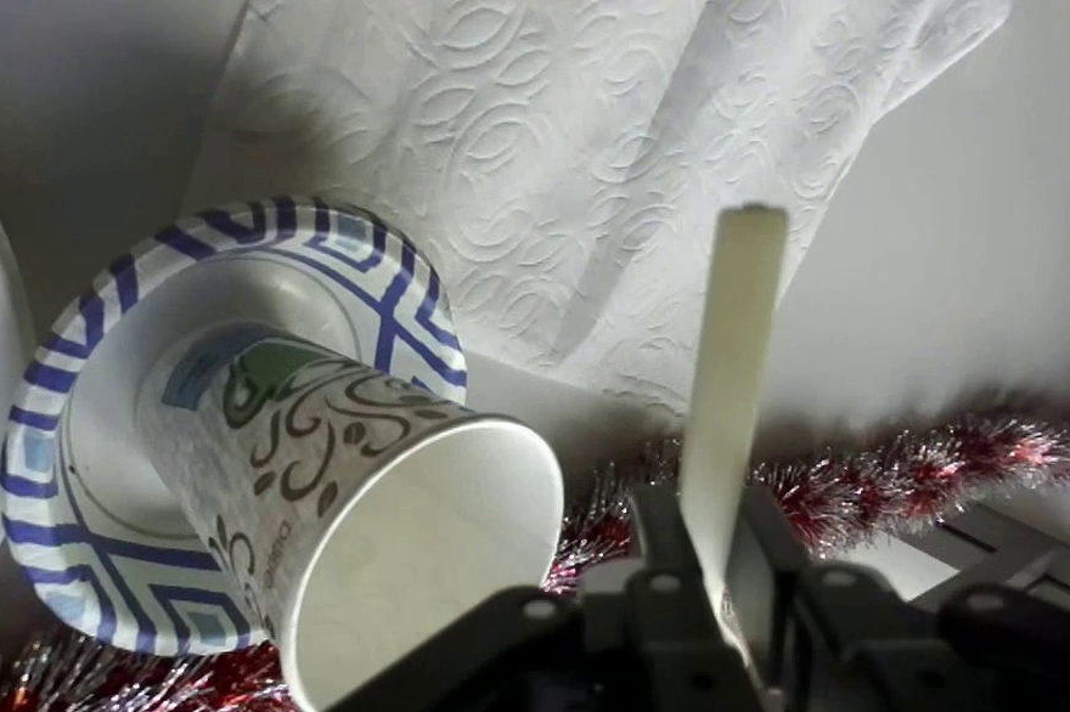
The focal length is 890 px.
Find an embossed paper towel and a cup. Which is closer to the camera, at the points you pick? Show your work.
Embossed paper towel: at (551, 129), depth ~ 33.1 cm
Cup: at (302, 439), depth ~ 21.7 cm
Depths: 21.7 < 33.1
Closer to the camera: cup
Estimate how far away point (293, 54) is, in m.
0.25
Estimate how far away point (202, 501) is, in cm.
23.6
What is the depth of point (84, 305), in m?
0.21
